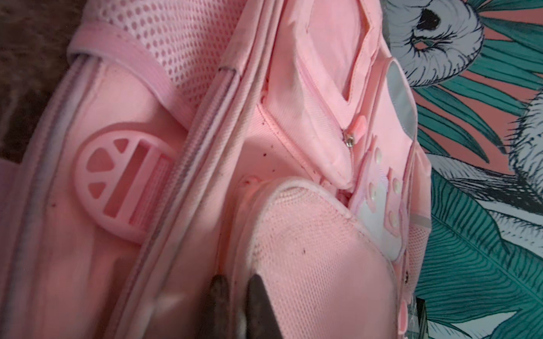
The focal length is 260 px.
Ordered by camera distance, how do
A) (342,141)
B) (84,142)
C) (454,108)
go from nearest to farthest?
(84,142)
(342,141)
(454,108)

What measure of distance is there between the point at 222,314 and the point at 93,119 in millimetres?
62

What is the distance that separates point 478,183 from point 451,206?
0.069 m

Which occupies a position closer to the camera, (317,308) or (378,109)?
(317,308)

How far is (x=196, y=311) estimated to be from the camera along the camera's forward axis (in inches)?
3.22

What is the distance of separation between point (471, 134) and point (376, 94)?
0.458 metres

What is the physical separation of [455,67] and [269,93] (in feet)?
1.915

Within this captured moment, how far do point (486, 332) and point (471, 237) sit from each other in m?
0.213

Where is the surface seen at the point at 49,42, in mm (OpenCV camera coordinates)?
(-78, -42, 78)

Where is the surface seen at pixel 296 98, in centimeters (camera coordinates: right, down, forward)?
(1.0, -3.0, 11.5)

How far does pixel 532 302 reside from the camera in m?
0.617

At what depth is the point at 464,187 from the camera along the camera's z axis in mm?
607

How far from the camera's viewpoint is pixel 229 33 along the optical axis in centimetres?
9.9

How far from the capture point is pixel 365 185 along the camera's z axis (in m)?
0.206

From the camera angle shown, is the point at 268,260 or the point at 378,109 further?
the point at 378,109

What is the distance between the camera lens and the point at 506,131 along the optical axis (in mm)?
543

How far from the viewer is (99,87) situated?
6.2 centimetres

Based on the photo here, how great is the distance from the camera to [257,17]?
0.095 meters

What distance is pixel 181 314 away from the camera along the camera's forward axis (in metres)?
0.078

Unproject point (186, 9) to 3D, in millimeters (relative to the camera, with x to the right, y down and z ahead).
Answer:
(-29, -51, 80)

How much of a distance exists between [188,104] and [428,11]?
62.8 cm

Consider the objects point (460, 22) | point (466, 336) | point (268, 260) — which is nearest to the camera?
point (268, 260)

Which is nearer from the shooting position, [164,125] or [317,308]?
[164,125]
